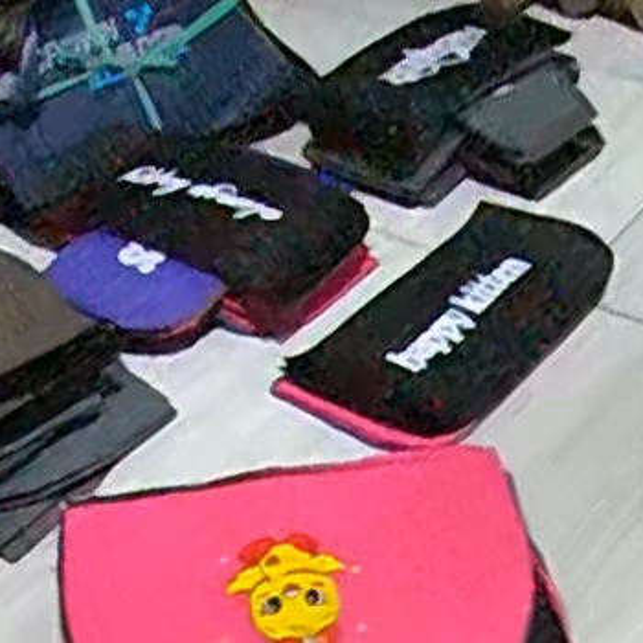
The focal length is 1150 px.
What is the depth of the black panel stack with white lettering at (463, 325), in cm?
95.4
